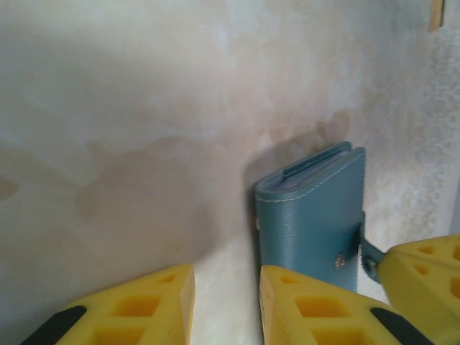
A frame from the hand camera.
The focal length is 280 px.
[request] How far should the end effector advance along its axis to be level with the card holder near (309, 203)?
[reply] Roughly 0.9 inches.
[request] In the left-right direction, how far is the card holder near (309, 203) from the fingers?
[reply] Right 1.2 inches.
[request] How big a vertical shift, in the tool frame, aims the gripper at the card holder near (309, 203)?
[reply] Up 0.6 inches.
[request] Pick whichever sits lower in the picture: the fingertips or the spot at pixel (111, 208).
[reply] The fingertips.
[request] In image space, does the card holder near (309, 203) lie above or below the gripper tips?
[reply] Above.
